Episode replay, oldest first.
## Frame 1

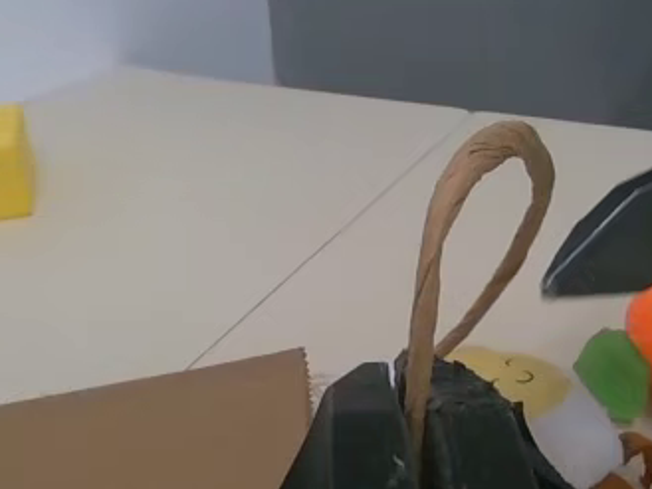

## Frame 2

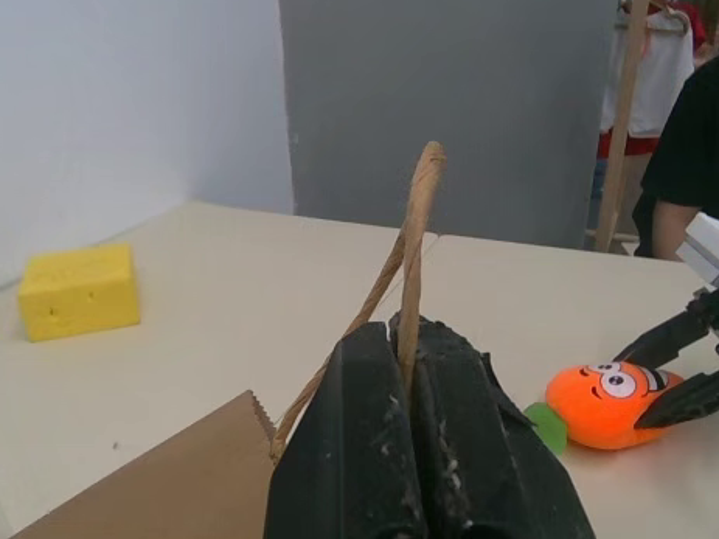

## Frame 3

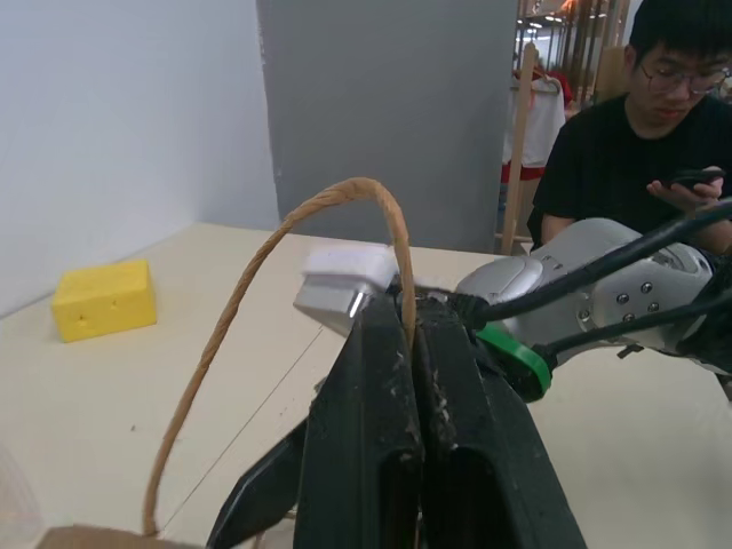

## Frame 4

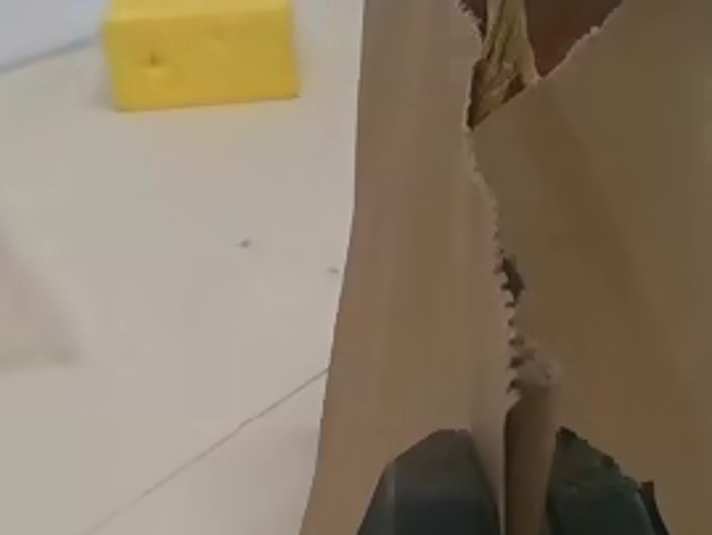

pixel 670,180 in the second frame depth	94.8 centimetres
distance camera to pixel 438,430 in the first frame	7.1 centimetres
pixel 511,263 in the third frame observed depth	26.2 centimetres
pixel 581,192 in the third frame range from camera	91.2 centimetres
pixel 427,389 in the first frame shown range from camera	7.8 centimetres
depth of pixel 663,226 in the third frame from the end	95.6 centimetres
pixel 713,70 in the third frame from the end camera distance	93.0 centimetres
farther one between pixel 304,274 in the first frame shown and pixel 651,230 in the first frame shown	Pixel 304,274 in the first frame shown
